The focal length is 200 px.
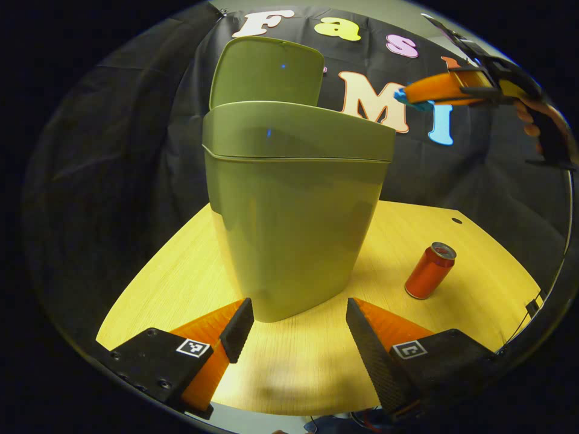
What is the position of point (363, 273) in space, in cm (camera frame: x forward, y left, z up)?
(32.7, -14.0, -12.4)

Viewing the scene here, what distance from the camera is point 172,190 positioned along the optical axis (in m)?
0.755

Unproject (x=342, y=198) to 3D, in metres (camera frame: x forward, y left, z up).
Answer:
(0.167, -0.048, 0.019)

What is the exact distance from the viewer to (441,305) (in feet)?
0.747

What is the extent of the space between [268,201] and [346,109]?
2.295ft

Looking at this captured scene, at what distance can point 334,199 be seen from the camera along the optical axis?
0.162 m

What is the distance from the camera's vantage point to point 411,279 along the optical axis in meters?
0.268

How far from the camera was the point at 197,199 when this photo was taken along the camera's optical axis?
0.780 metres

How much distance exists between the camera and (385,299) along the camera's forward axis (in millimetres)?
266

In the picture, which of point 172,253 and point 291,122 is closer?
point 291,122

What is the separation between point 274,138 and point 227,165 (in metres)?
0.037

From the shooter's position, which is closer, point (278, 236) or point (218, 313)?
point (218, 313)

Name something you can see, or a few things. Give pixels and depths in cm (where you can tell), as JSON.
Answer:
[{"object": "red can", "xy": [429, 271], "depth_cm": 22.8}, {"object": "table", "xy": [304, 367]}]

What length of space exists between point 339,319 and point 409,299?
0.458 feet

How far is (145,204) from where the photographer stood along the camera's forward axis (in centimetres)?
58.3

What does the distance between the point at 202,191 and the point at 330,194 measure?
742 mm

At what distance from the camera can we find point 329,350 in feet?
0.610
